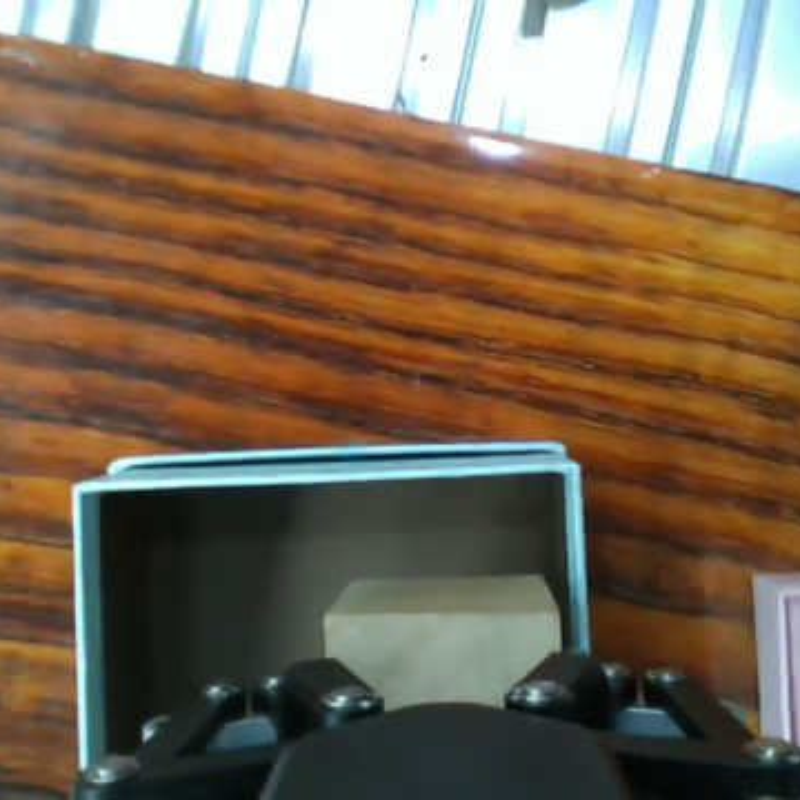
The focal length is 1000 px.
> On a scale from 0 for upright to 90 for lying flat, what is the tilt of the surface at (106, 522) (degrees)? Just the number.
2
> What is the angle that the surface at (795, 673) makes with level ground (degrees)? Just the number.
83
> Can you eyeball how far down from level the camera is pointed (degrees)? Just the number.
88
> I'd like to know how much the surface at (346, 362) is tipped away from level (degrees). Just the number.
0
